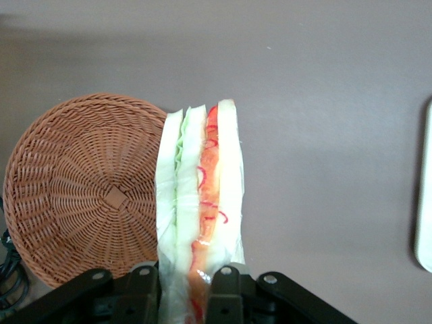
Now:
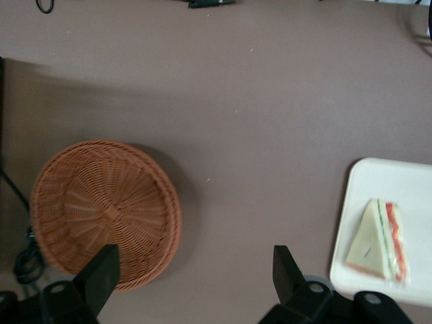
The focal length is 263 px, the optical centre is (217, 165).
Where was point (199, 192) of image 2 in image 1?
hidden
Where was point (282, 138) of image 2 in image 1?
[332, 77]
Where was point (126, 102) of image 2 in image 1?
[124, 52]
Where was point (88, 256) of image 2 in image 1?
[87, 262]
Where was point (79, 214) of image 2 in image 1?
[71, 206]
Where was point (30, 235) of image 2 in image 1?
[6, 240]
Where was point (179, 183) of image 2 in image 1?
hidden
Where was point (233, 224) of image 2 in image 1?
[278, 199]
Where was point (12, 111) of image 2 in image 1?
out of view
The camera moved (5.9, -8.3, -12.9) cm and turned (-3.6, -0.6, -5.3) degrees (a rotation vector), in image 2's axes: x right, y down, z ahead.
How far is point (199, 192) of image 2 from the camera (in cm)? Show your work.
In image 1: hidden, so can't triangulate
Depth by eye ≈ 51.9 cm
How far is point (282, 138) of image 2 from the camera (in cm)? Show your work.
In image 1: (332, 77)
Lens distortion: small
Corrected for the turn = (332, 77) rotated by (3.6, 0.6, 5.3) degrees = (347, 69)
Shift in y = 69 - 138 = -69 px
Pixels from centre = 69 - 165 = -96 px
Depth = (focal length * move down - pixels from centre * move ahead) / shift = (263 * (-8.3) - (-96) * (-12.9)) / (-69) = (-2182.9 - 1238.4) / (-69) = -3421.3 / (-69) = 49.6 cm
